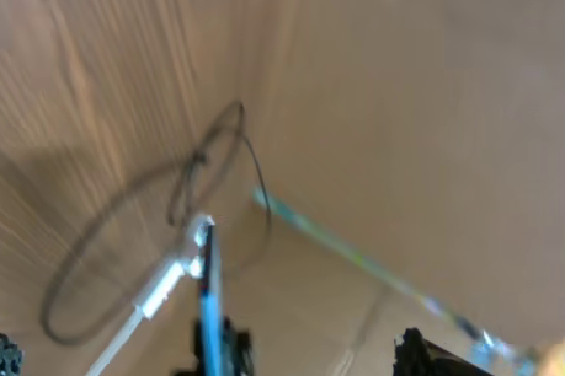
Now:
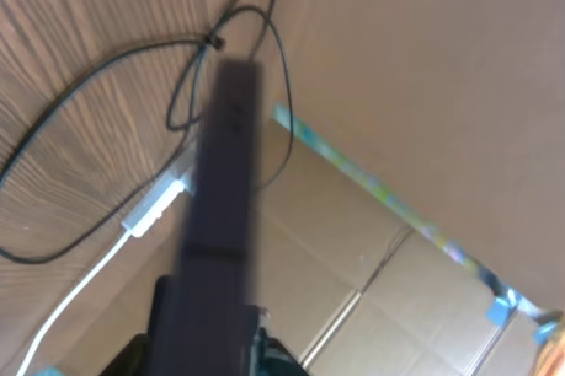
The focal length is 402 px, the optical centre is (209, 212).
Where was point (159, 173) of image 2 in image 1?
[162, 257]
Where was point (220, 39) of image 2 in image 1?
[205, 156]
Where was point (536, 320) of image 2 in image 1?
[513, 360]
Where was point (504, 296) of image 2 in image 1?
[481, 339]
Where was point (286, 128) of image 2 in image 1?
[263, 206]
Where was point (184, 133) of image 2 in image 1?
[180, 225]
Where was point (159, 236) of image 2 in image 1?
[165, 315]
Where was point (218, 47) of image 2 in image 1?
[204, 162]
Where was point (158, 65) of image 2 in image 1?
[163, 183]
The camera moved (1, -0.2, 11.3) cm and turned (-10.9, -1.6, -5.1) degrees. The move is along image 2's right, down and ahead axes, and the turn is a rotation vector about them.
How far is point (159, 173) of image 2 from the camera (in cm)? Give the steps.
Match in image 1: (162, 257)
Lens distortion: small
Corrected for the turn = (162, 257) rotated by (10.9, 1.6, 5.1) degrees = (173, 177)
Parallax in x = 173 − 159 = 14 px
Pixels from centre = 173 − 209 = -36 px
Depth = (focal length × move right − pixels from centre × move ahead) ÷ parallax = (402 × 1 − (-36) × 11.3) ÷ 14 = (402 − (-406.8)) ÷ 14 = 808.8 ÷ 14 = 57.8 cm
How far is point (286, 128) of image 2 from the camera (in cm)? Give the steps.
Match in image 1: (263, 206)
Lens distortion: small
Corrected for the turn = (263, 206) rotated by (10.9, 1.6, 5.1) degrees = (279, 134)
Parallax in x = 279 − 286 = -7 px, too small to triangulate
Depth ≈ 103.8 cm
